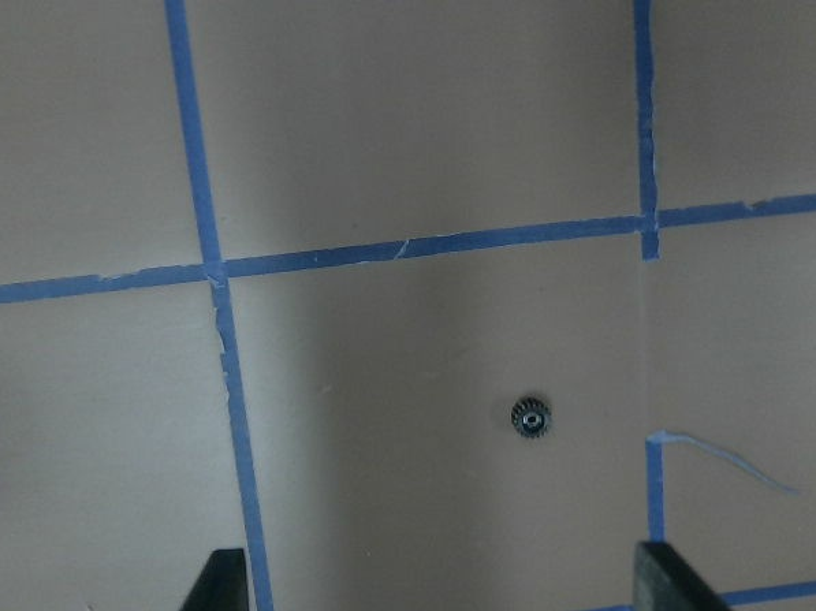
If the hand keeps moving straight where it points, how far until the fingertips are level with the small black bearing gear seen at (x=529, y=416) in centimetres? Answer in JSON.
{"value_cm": 20.6}
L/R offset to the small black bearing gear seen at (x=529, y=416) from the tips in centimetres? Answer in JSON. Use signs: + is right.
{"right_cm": 6.9}
